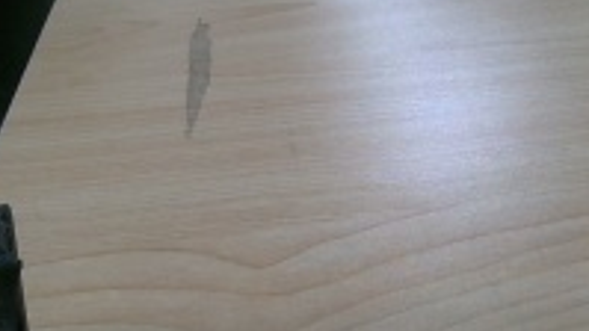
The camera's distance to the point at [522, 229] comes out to 173 mm.
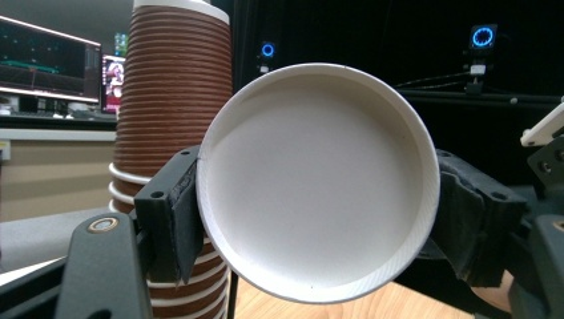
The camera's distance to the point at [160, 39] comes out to 170 mm.
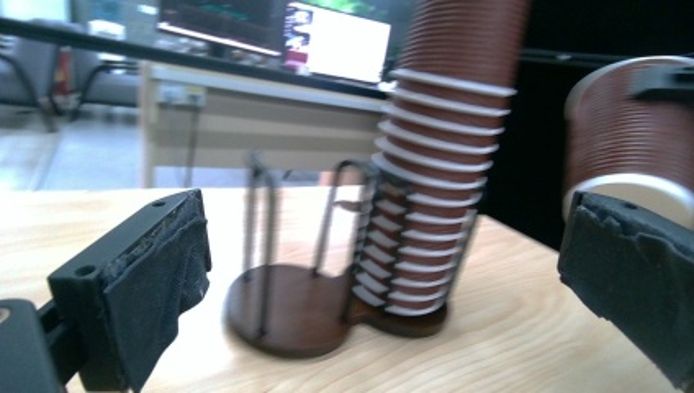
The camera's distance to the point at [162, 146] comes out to 1423 mm.
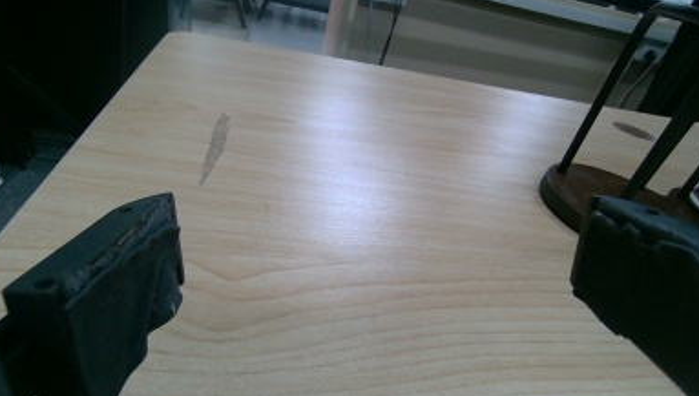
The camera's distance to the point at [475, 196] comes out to 266 mm.
